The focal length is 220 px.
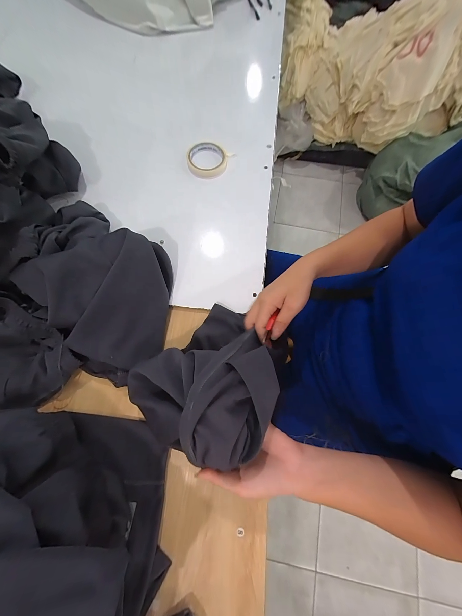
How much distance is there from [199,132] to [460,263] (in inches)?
50.06

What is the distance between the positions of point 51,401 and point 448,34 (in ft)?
6.20

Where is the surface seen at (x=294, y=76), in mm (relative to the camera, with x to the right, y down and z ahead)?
(355, -1283, 1227)

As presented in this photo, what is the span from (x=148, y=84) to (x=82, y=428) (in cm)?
115.1

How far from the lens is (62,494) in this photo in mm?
266

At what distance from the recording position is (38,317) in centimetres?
34.7

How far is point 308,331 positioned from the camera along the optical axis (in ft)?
1.43

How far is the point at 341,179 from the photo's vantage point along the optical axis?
145.9cm

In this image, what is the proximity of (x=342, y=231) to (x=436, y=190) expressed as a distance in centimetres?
121.4

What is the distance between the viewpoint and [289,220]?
4.433 feet

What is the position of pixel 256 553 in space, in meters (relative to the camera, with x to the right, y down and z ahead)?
(0.037, 0.358, 0.323)

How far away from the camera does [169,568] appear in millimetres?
313

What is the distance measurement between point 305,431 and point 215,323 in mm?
251

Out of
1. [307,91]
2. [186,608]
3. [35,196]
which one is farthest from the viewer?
[307,91]

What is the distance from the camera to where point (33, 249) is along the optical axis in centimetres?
36.1

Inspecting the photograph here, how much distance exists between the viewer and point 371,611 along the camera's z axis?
33.87 inches

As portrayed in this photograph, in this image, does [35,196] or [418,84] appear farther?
[418,84]

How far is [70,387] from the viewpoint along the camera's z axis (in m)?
0.38

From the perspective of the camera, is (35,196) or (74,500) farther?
(35,196)

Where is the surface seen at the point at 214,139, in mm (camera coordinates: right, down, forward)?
(-86, -883, 1158)

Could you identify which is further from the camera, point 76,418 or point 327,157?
point 327,157

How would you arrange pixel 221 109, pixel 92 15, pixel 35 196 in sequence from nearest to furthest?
1. pixel 35 196
2. pixel 92 15
3. pixel 221 109

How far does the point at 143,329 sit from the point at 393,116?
1571 millimetres
